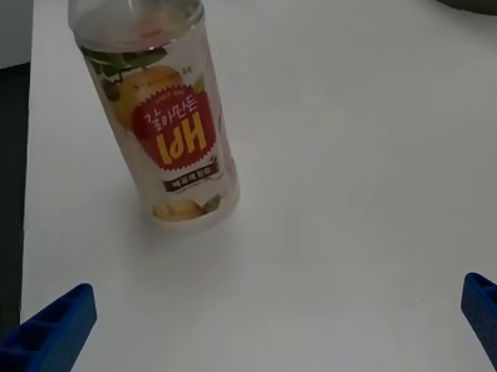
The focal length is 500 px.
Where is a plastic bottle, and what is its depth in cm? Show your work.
Position in the image: (172, 125)
Opposite edges: (83, 60), (206, 35)
Size in pixels = √((206 − 83)² + (60 − 35)²) = 126 px
Physical size ≈ 6.2 cm
Distance from the camera = focal length × physical size ÷ size in pixels = 500 × 6.2 ÷ 126 = 24.6 cm
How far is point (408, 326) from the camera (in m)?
0.27
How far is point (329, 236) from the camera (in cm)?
31.2
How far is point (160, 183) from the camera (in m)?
0.29
